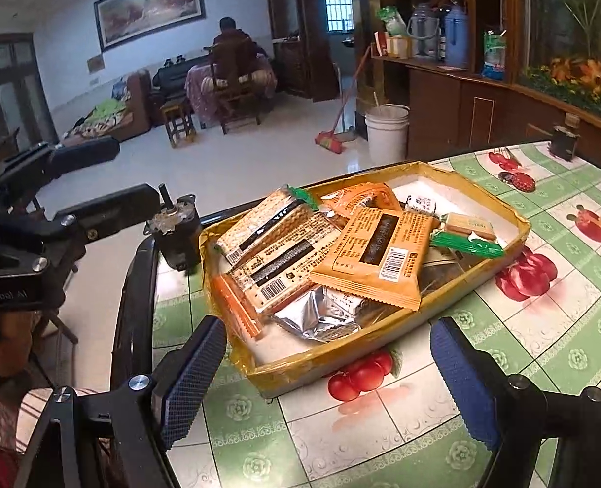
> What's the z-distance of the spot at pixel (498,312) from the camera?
221 mm
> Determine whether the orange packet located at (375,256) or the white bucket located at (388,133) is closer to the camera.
the orange packet
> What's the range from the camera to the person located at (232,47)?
2441 mm
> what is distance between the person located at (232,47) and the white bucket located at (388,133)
1824 mm
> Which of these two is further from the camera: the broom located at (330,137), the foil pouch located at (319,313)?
the broom
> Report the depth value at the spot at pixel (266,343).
235 mm
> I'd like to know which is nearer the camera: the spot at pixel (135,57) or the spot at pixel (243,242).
the spot at pixel (243,242)
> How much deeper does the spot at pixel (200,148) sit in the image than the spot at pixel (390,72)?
1031 mm
